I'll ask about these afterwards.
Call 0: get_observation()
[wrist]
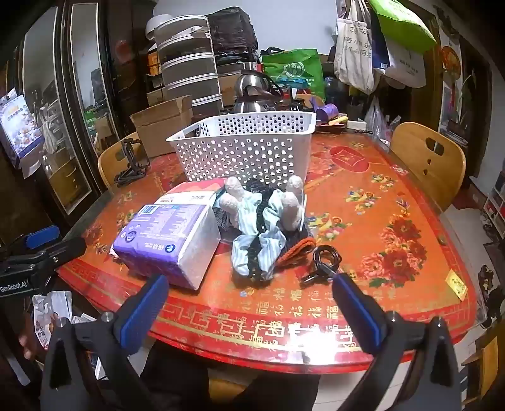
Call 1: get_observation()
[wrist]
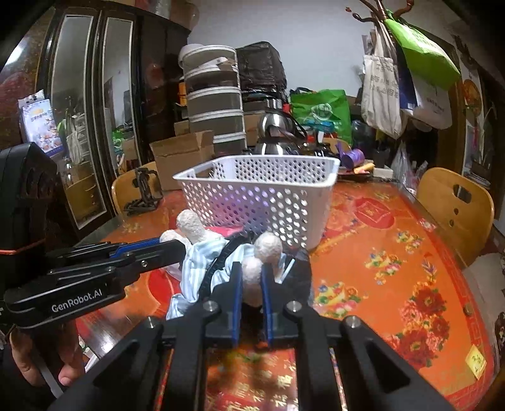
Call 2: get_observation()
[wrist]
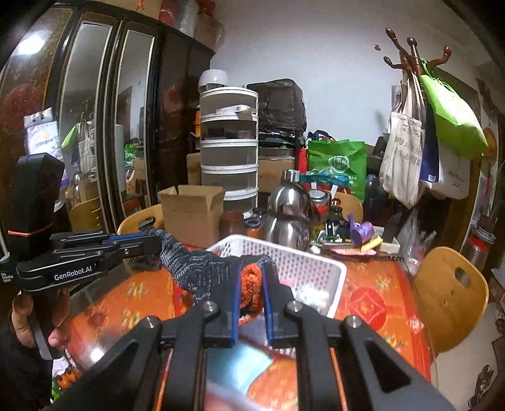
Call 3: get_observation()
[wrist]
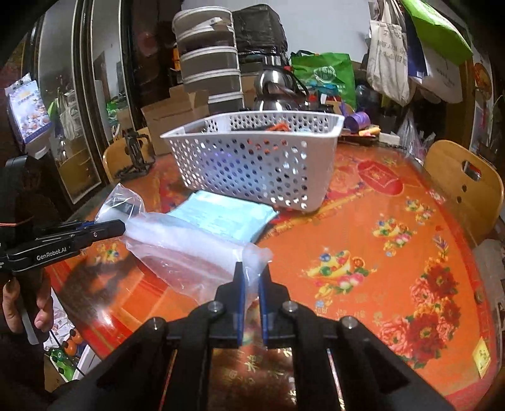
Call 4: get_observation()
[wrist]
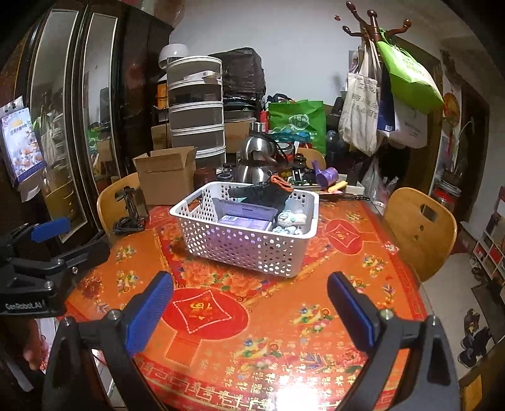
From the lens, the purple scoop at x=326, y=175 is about 728 millimeters away.
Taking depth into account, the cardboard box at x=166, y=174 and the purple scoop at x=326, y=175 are 618 millimeters apart.
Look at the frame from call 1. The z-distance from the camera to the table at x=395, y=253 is 272 millimeters.
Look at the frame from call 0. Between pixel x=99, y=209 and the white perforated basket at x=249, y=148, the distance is 471 millimeters.
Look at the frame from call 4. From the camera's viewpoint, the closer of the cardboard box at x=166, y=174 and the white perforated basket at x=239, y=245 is the white perforated basket.
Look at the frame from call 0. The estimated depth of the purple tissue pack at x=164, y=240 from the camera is 202 millimeters.
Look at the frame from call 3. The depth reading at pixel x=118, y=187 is 196 millimeters.
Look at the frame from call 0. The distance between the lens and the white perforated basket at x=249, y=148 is 324 millimeters.
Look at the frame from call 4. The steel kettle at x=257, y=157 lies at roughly 604 millimeters from the camera.
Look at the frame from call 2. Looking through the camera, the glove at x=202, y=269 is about 159 millimeters away.
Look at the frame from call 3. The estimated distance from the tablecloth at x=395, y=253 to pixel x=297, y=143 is 189 millimeters.
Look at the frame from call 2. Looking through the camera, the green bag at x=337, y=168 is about 1053 millimeters away.
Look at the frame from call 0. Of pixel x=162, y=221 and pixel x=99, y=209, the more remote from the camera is pixel x=99, y=209.
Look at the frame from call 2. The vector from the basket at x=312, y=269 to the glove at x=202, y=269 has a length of 334 millimeters.
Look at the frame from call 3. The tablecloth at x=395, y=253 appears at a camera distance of 199 millimeters.
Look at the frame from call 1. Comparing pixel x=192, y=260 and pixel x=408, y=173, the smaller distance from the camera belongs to pixel x=192, y=260.
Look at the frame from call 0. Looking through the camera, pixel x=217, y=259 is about 273 millimeters away.
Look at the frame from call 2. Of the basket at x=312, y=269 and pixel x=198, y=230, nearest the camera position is the basket at x=312, y=269.
